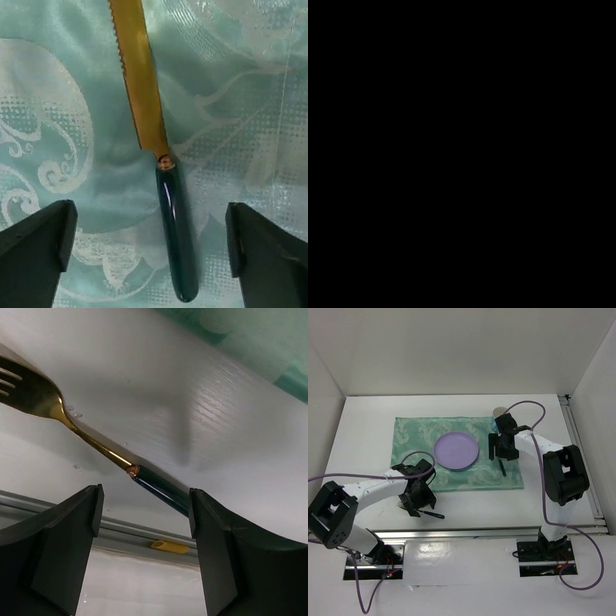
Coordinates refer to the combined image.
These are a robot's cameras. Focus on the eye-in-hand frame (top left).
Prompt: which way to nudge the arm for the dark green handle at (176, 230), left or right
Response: right

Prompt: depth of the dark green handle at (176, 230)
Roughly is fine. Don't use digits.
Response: seventeen centimetres

